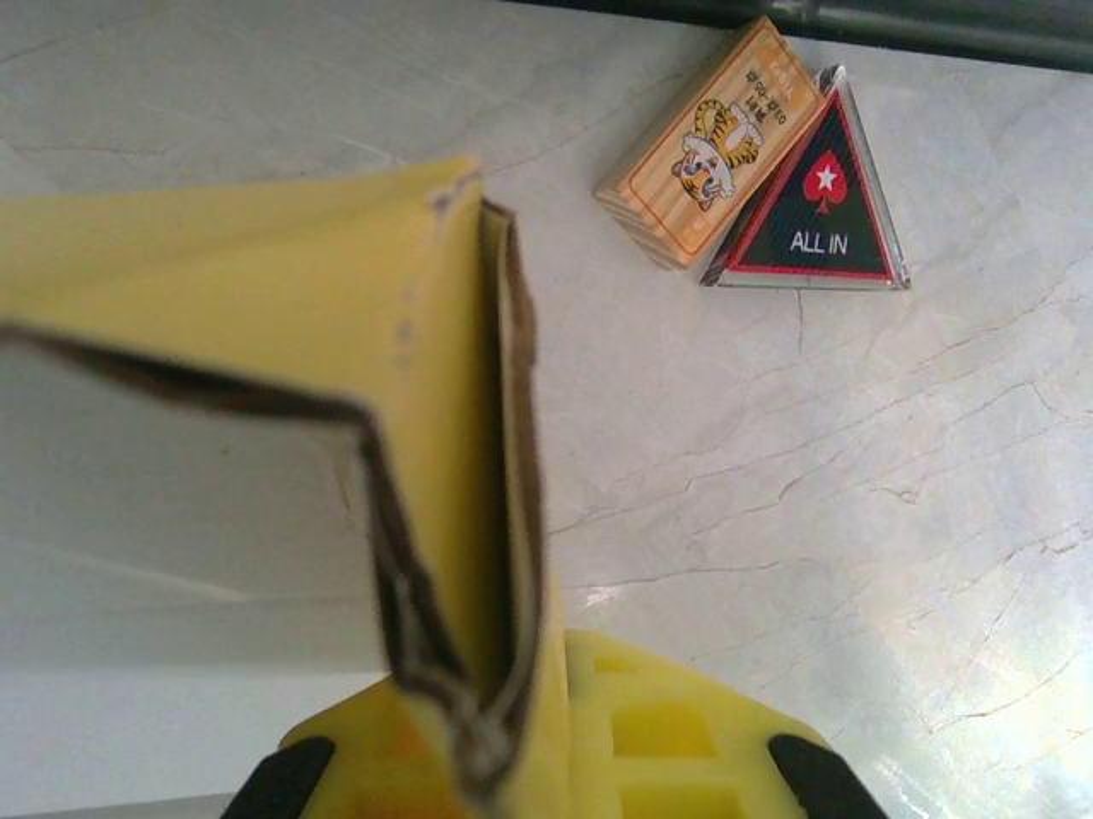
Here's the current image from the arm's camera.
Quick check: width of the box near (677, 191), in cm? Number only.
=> 3.0
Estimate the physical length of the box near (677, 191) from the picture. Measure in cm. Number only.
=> 6.1
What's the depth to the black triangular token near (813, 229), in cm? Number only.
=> 18.9
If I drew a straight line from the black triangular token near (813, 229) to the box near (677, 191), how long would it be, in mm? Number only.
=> 49
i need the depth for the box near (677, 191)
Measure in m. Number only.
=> 0.167
